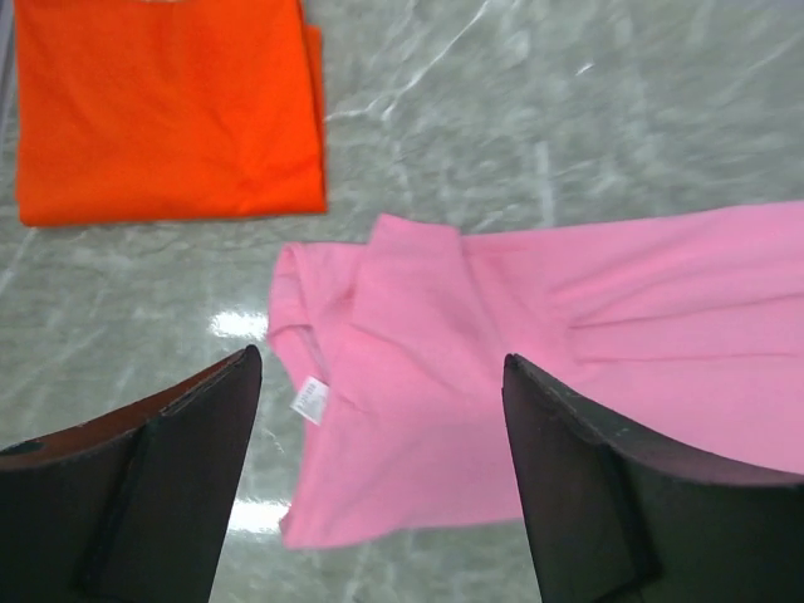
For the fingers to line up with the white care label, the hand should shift 6.7 centimeters to the left.
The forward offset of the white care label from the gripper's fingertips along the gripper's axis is 11.0 centimeters.
